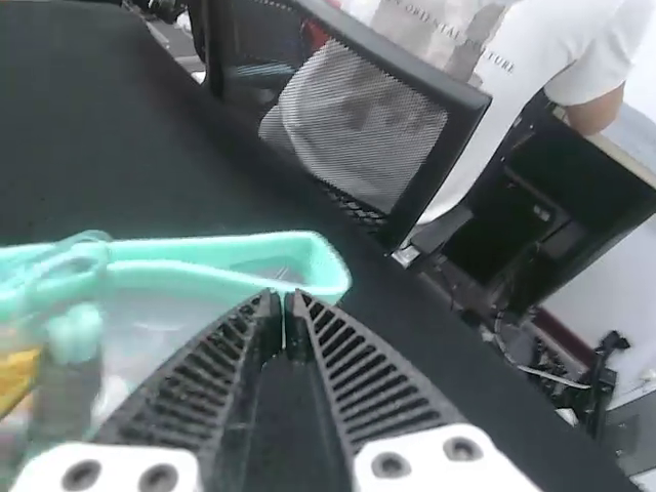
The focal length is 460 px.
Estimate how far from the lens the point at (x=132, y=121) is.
1.7 feet.
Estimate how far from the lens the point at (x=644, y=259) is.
4.7 feet.
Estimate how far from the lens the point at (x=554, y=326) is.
5.7 feet.
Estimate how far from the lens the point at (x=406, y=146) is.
2.0 feet.
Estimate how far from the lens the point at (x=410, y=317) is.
1.5 feet.
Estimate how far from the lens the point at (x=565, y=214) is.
4.5 feet.
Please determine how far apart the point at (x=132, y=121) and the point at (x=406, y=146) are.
1.1 feet.
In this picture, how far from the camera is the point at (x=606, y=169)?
4.1 feet.
